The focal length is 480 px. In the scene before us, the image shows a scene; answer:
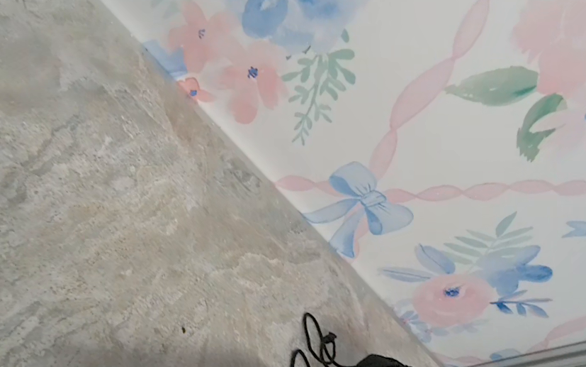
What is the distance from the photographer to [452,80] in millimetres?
536

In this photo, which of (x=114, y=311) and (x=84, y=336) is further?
(x=114, y=311)

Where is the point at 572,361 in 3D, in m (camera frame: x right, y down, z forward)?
(0.474, 0.291, 0.892)

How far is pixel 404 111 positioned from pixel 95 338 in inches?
15.95

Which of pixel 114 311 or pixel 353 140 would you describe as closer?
pixel 114 311

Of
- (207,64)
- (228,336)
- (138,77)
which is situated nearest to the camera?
(228,336)

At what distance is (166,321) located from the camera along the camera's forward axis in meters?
0.344

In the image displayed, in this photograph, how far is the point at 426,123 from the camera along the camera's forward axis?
57.2 cm

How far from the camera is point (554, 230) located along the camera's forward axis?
700 mm

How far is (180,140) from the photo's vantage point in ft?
1.475

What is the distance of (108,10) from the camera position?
0.441 meters

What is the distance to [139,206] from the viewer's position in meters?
0.365

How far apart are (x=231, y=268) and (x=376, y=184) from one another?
0.851ft

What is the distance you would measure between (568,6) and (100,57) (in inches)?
16.90

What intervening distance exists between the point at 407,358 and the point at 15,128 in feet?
2.115

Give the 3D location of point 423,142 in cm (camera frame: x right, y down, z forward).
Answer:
(14.7, -4.3, 59.1)

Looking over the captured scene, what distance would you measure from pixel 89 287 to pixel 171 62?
0.271m

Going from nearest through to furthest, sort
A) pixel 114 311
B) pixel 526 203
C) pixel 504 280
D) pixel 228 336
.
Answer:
pixel 114 311 → pixel 228 336 → pixel 526 203 → pixel 504 280

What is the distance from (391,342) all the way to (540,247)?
0.241 metres

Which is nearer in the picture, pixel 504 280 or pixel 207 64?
pixel 207 64

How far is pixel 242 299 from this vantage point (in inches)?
17.22

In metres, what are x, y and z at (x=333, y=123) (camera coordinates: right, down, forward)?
(0.041, -0.062, 0.565)

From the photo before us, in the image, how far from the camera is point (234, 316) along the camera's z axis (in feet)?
1.372
